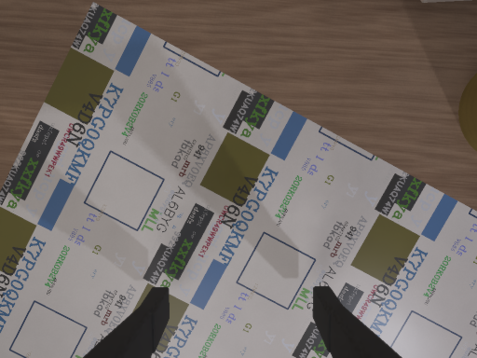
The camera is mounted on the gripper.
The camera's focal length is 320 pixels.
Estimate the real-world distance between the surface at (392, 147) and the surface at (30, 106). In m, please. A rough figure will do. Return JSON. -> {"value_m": 0.20}
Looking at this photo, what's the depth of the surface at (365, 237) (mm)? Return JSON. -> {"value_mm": 184}
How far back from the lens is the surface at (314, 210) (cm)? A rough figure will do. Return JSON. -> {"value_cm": 18}
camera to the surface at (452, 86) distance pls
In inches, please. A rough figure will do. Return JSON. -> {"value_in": 7}
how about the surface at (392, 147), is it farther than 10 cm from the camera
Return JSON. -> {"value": true}
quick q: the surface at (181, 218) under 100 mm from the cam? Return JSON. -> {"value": false}
